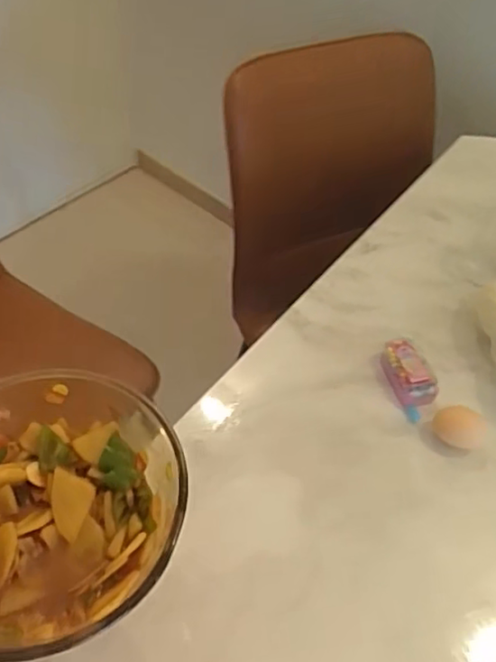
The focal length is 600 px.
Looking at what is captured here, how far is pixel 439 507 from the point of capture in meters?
0.601

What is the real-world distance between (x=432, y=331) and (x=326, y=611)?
361 millimetres

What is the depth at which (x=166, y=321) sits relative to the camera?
2238mm

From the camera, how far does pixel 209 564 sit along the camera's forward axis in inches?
21.68

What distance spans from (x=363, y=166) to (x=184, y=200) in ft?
3.916

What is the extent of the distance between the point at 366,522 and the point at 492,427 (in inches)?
7.45

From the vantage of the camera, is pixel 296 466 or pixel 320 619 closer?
pixel 320 619

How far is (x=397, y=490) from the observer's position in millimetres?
610

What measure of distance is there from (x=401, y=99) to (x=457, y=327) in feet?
1.920

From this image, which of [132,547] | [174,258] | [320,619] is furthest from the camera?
[174,258]

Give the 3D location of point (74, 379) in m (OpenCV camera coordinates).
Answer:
(-0.128, 0.035, 0.441)

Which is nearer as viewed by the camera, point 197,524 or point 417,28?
point 197,524

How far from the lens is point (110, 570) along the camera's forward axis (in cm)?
40.7

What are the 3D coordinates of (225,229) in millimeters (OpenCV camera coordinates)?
(-83, -368, 2157)

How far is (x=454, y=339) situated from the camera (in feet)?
2.428

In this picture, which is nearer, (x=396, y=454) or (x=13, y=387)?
(x=13, y=387)

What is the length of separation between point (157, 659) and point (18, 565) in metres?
0.176

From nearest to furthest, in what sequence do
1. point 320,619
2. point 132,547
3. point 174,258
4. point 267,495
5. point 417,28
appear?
point 132,547 → point 320,619 → point 267,495 → point 417,28 → point 174,258

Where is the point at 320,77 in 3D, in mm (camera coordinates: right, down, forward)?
(135, -471, 1093)

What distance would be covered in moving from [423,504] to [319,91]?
799mm

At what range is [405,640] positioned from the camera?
0.524m

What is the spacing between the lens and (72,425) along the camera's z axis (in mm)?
452

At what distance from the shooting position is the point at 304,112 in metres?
1.111
